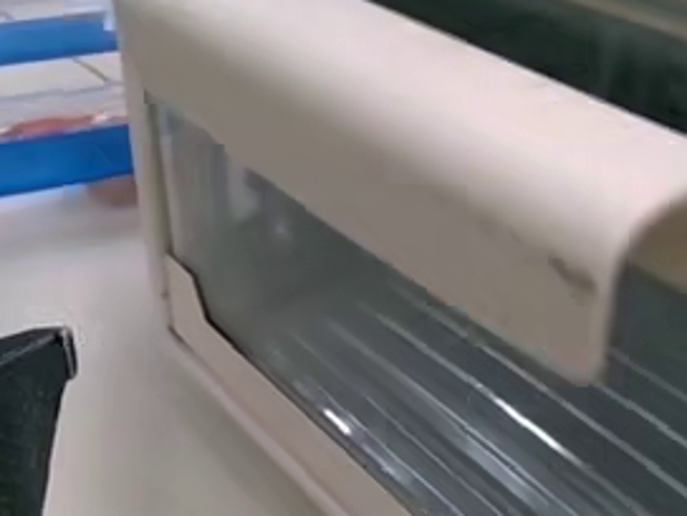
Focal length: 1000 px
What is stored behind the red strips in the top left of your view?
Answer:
The strips in the top left are blue, not red.
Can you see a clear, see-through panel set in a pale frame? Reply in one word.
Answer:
Yes
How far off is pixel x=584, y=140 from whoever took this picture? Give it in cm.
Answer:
approx. 12.1 centimetres
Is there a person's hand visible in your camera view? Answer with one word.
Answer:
No
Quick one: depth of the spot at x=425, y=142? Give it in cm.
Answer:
approx. 13.1 centimetres
